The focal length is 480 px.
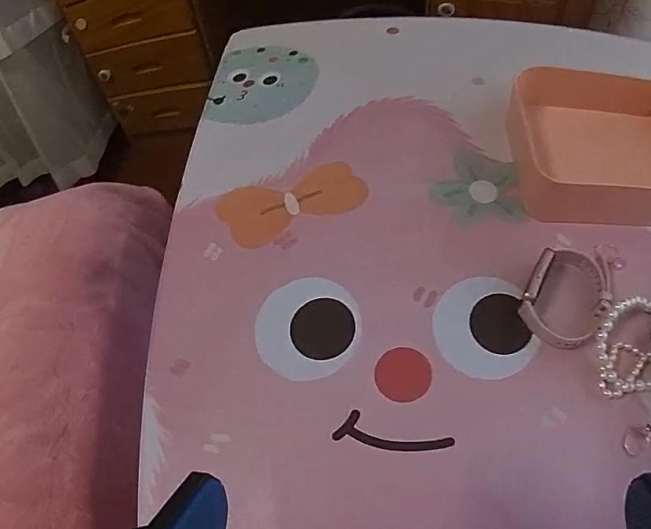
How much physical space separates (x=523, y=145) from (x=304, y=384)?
222 millimetres

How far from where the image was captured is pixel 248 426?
0.922 feet

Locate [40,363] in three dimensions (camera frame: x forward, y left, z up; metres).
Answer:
(0.492, 0.344, -0.100)

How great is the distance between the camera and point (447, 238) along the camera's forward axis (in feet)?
1.067

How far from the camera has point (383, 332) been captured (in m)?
0.298

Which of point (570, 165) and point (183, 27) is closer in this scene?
point (570, 165)

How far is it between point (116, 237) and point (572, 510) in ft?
1.903

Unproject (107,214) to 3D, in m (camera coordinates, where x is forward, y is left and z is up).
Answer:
(0.592, 0.291, 0.072)

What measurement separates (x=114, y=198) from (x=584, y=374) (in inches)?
23.47

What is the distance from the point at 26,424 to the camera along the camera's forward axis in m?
0.458

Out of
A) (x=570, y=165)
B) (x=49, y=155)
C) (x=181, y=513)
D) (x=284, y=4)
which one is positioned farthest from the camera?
(x=49, y=155)

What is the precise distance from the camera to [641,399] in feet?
0.814

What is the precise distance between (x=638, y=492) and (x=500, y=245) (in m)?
0.245

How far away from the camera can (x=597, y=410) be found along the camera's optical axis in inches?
9.86

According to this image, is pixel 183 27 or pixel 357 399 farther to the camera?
pixel 183 27

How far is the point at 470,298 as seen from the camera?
30.0 centimetres

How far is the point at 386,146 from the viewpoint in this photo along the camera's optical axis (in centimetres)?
37.5

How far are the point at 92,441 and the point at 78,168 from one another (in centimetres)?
102.6

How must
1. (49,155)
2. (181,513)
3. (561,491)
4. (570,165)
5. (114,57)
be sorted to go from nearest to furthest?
1. (181,513)
2. (561,491)
3. (570,165)
4. (114,57)
5. (49,155)

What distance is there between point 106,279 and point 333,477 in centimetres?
42.6

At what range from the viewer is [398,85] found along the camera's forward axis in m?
0.411

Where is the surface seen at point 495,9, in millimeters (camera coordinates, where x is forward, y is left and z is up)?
(863, -319, 544)
